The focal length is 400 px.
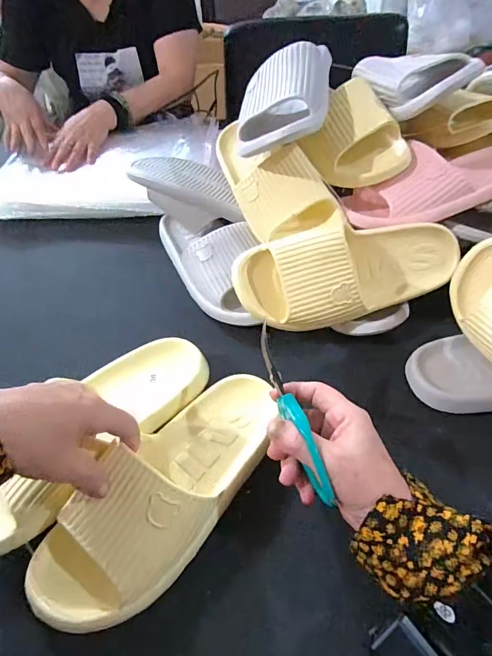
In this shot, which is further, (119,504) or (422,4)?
(422,4)

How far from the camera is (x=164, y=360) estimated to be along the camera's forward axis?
16.52 inches

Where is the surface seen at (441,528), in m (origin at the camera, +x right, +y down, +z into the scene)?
(0.125, 0.128, 0.254)

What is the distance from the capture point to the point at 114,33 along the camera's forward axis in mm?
943

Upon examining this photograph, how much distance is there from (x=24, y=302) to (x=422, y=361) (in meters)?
0.655

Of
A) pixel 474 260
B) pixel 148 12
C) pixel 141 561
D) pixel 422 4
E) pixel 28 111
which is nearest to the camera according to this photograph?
pixel 141 561

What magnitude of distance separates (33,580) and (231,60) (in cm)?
123.0

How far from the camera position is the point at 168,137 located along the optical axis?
32.42 inches

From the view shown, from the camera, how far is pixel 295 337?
47.4cm

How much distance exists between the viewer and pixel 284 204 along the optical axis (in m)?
0.477

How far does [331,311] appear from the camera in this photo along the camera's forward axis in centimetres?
42.5

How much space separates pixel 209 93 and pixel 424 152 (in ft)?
2.557

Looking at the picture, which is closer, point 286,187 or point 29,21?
point 286,187

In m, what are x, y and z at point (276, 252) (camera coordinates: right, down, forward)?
(0.033, -0.080, 0.422)

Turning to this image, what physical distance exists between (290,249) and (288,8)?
8.035 feet

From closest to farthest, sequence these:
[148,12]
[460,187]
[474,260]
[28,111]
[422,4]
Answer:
[474,260], [460,187], [28,111], [148,12], [422,4]

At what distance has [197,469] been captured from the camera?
1.182 feet

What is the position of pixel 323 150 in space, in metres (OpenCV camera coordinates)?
(0.097, -0.221, 0.495)

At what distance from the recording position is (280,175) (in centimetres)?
47.0

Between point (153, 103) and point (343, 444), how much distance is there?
0.898 meters

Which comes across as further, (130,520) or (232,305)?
(232,305)

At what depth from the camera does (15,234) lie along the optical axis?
0.669 meters

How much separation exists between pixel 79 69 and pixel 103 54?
0.068 meters
